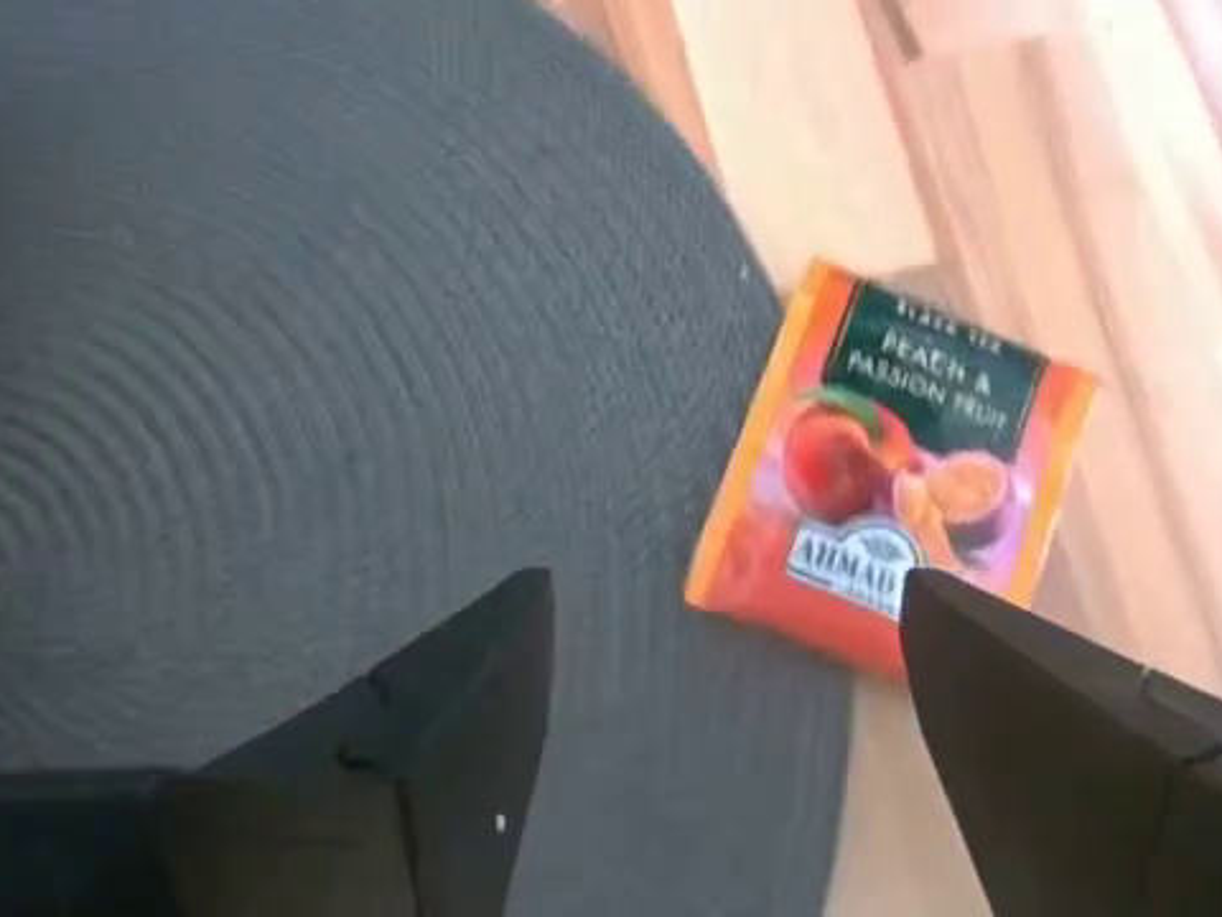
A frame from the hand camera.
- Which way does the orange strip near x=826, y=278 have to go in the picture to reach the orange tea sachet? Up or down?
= down
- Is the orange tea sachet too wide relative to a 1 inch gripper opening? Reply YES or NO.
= YES.
